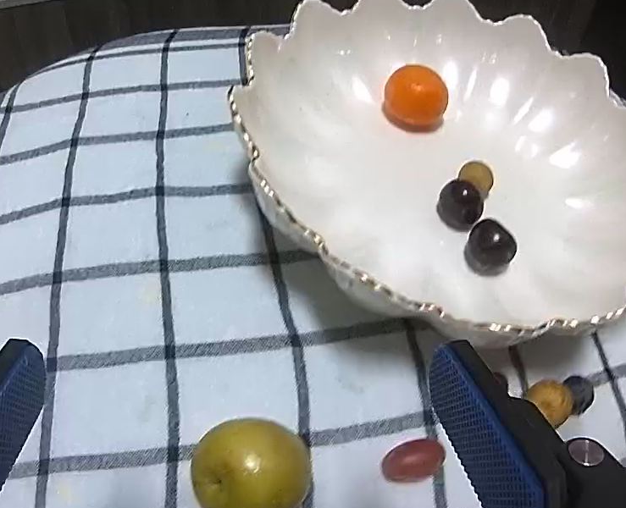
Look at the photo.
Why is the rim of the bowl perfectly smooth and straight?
It isn't; the rim is scalloped.
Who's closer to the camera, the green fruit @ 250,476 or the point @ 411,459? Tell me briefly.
the green fruit
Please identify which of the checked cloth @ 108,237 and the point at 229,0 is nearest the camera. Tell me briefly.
The checked cloth @ 108,237 is nearer.
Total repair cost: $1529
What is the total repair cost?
$1529
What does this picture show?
It shows a gripper over a checked cloth with assorted small fruits and a white bowl that holds some of them.
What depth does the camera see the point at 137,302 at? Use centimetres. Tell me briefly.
I'd estimate 26.2 cm.
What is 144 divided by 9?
16
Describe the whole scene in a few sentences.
A white bowl with a wavy, gold-trimmed rim sits on a white cloth with dark checked lines, holding an orange fruit and a few small round ones. More fruit lies on the cloth in front of it, including a green one and a reddish oval one. The dark and blue fingers of a gripper reach in from the lower edges.
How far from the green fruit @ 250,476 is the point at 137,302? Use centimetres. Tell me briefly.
About 12.2 cm apart.
